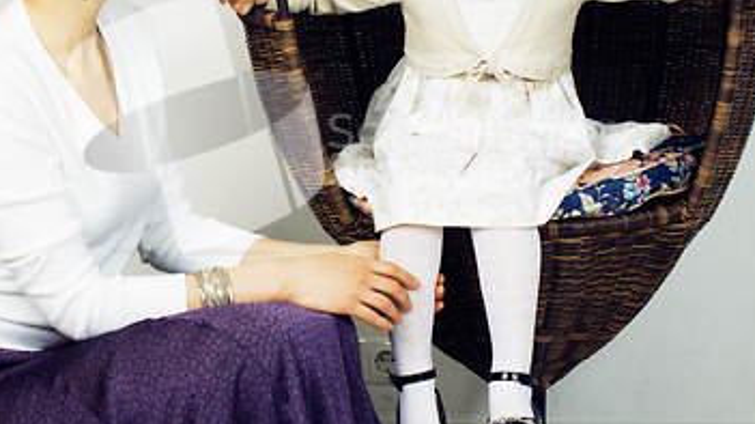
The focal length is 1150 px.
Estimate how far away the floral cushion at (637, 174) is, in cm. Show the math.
Endpoints: (551, 218), (704, 145)
Actual size ≈ 24.1 cm
Apparent size = √((704 − 551)² + (218 − 145)²) = 170 px
Distance = focal length × actual size / apparent size = 1150 × 24.1 / 170 = 163.0 cm
